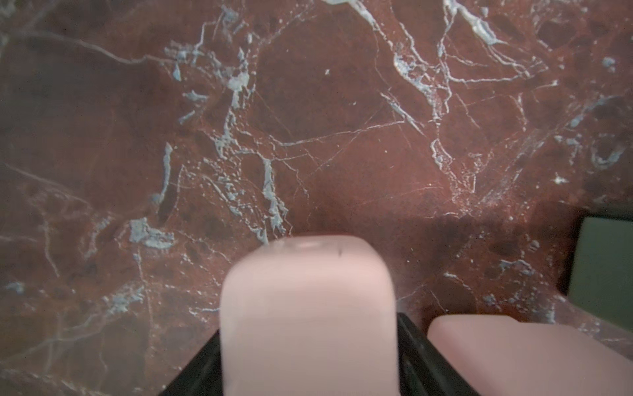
teleop check: sideways distance from claw to the red marble? Answer in metres. A rough figure will do.
Answer: 0.07 metres right.
How deep is the red marble relative to the fingertips, in the gripper's pointing direction? Answer in metres. A rough figure will do.
Answer: 0.07 metres.
